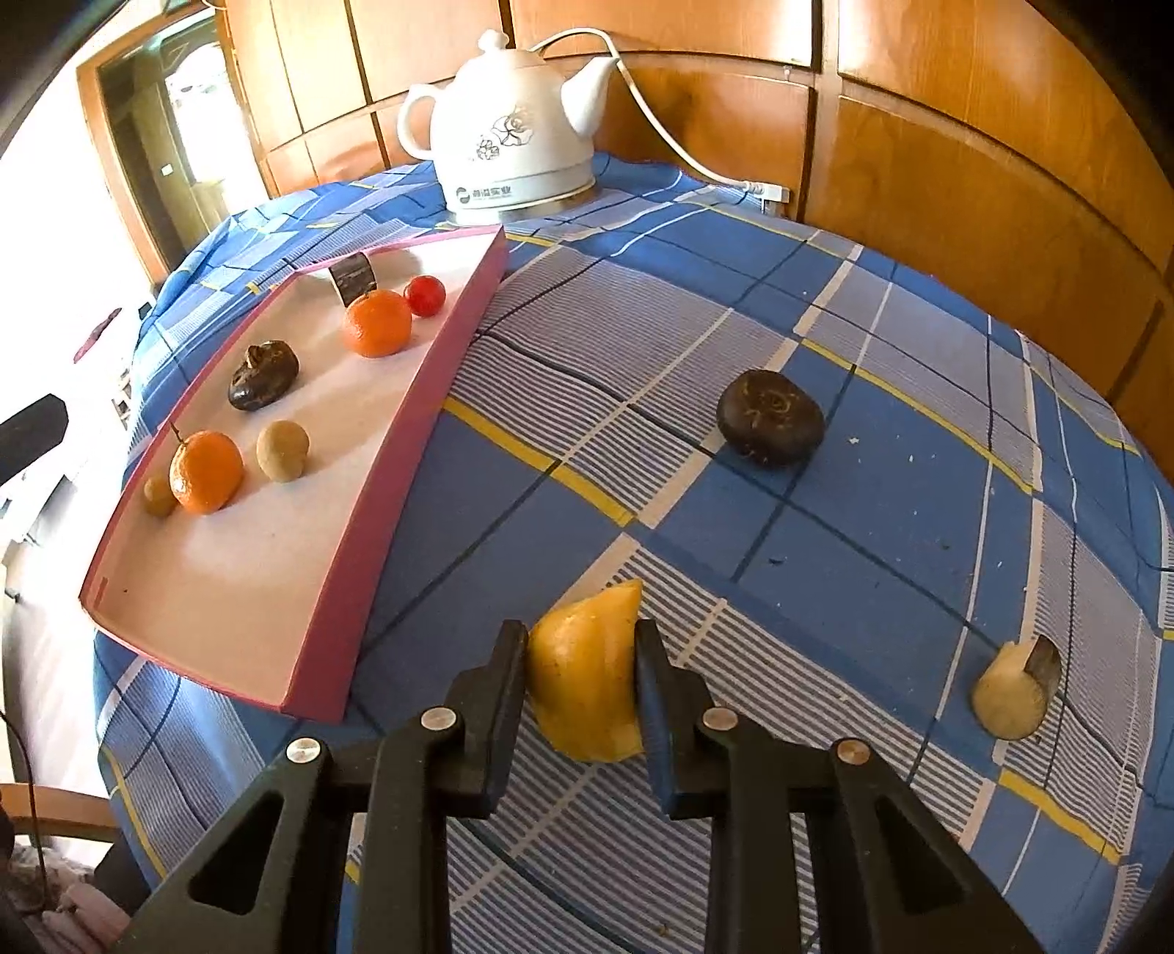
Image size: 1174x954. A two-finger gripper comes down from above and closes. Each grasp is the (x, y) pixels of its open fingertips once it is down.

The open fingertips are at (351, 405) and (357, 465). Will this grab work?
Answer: No

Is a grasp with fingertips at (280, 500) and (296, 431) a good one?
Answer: Yes

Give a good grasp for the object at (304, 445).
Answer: [[255, 497], [331, 428]]

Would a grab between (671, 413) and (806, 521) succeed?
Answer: No

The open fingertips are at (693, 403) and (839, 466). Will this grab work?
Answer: Yes

